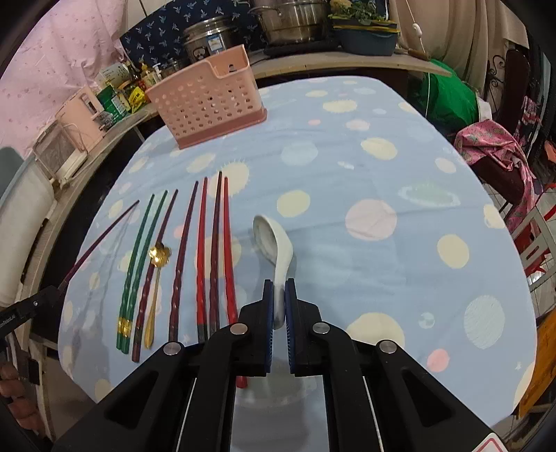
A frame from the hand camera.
Which of the spot at pixel (200,293) and the spot at pixel (184,166) is the camera farther from? Reply in plain English.
Given the spot at pixel (200,293) and the spot at pixel (184,166), the farther one from the lens is the spot at pixel (184,166).
I want to know how far the spot at pixel (280,86) is from the camera. (in centimetres) Reply in plain English.
The spot at pixel (280,86) sits 45.0 centimetres from the camera.
What's the front-to-back distance from the spot at pixel (258,417) to the spot at pixel (184,241), relative to the camera (centimetres)? Reply in plain English.
Relative to the spot at pixel (258,417), the spot at pixel (184,241) is further back by 11.0 centimetres.
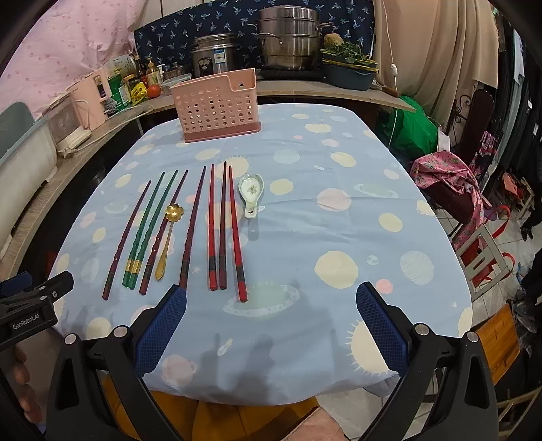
Which of the spot at pixel (147,176) and the spot at pixel (326,244) is the camera farther from? Reply in plain English.
Given the spot at pixel (147,176) and the spot at pixel (326,244), the farther one from the lens is the spot at pixel (147,176).
I want to know how far the spot at pixel (226,178) is from the camera. (in centimetres) Reply in plain English.
The spot at pixel (226,178) sits 33.0 centimetres from the camera.
What's the front-to-back distance from the spot at pixel (372,224) to the spot at pixel (227,128), relative to the camera (centimetres)? Reply in plain English.
Relative to the spot at pixel (372,224), the spot at pixel (227,128) is further back by 17.5 centimetres.
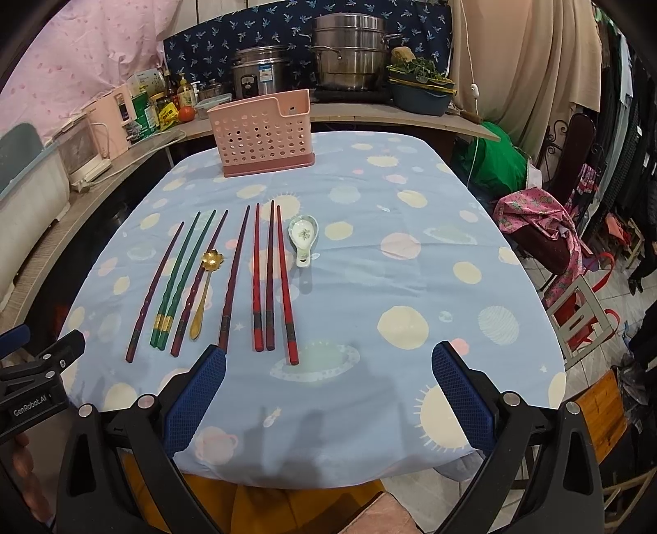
Which of the spot at pixel (189,325) and the spot at pixel (260,171) is the camera farther from? Reply in plain English.
Given the spot at pixel (189,325) and the spot at pixel (260,171), the farther one from the lens is the spot at pixel (260,171).
I want to know how far the spot at pixel (306,66) is from the camera. (in centimetres) Reply in plain English.
The spot at pixel (306,66) sits 92.2 centimetres from the camera.
What's the front-to-back distance from the spot at pixel (251,349) to the spot at pixel (460,281), relative to the camera (centimetres)? Reply in plain English.
Relative to the spot at pixel (251,349), the spot at pixel (460,281) is further back by 3.7 centimetres.
